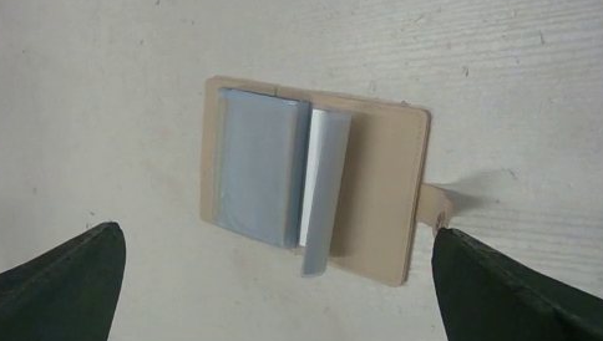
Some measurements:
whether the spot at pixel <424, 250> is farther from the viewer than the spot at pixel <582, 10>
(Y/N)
Y.

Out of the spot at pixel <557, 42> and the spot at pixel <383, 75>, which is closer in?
The spot at pixel <557, 42>.

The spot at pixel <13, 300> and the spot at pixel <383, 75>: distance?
0.252 m.

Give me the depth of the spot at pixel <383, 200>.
0.319 m.

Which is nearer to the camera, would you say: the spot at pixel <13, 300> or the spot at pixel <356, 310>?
The spot at pixel <13, 300>.

